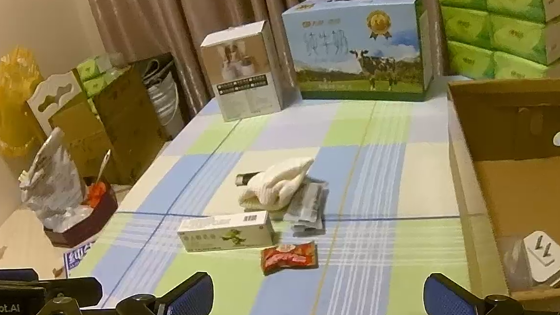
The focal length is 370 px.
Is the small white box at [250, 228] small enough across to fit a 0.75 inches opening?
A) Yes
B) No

B

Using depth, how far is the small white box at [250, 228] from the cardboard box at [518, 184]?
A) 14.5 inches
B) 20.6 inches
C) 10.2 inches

A

